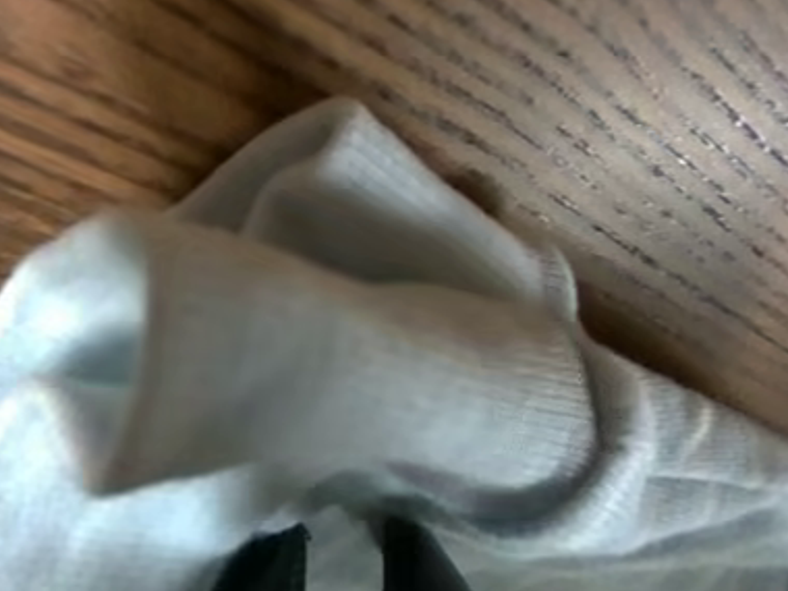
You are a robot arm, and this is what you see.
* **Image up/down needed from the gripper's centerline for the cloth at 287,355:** up
